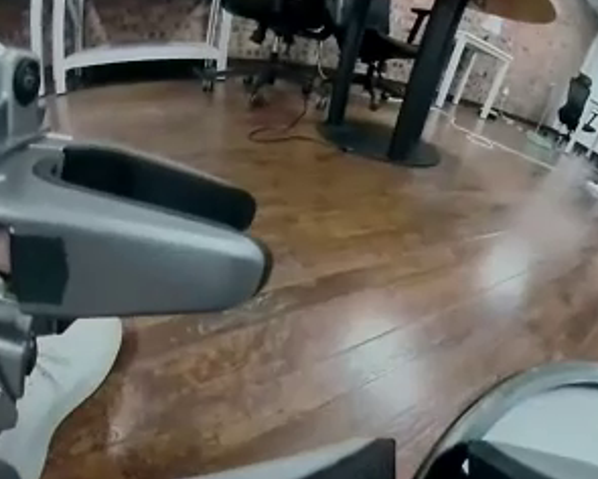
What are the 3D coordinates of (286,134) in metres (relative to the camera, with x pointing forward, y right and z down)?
(1.263, -0.061, -0.410)

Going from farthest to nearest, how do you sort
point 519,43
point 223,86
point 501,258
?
1. point 519,43
2. point 223,86
3. point 501,258

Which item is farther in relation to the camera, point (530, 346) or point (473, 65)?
point (473, 65)

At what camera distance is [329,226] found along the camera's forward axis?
0.74 meters

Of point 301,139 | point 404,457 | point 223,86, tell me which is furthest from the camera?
point 223,86

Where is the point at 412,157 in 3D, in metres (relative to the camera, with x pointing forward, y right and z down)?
(1.215, 0.447, -0.356)

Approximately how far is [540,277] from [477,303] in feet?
0.94

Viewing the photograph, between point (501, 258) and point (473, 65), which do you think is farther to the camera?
point (473, 65)

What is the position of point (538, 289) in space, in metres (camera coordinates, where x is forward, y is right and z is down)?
(0.584, 0.575, 0.112)

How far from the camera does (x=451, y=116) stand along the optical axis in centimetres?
241.0

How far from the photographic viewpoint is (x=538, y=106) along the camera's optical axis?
12.479ft

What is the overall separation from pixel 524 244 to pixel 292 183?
0.72 metres

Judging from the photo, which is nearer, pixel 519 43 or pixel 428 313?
pixel 428 313

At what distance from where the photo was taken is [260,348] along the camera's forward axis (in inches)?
18.04

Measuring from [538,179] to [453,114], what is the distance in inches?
54.23

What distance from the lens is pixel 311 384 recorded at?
406mm

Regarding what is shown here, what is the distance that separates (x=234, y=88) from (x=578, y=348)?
214.9 cm

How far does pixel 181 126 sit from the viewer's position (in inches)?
49.67

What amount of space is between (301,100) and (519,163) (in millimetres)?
1425

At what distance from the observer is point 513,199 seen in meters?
1.06

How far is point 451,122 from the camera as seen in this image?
7.082ft

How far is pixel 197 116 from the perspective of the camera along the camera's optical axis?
54.43 inches

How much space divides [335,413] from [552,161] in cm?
282.6
